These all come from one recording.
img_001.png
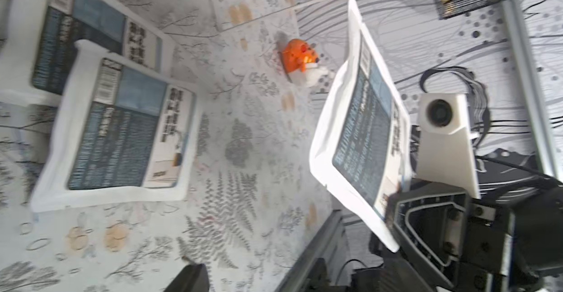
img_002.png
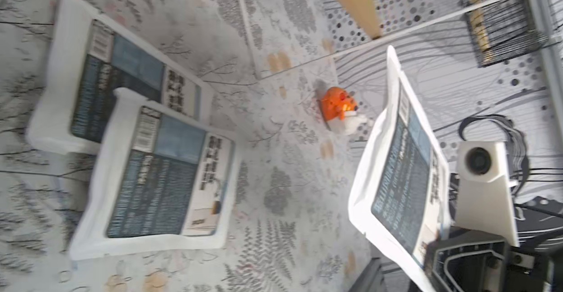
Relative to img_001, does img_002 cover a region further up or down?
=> up
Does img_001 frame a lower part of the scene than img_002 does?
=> yes
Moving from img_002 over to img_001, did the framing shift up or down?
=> down
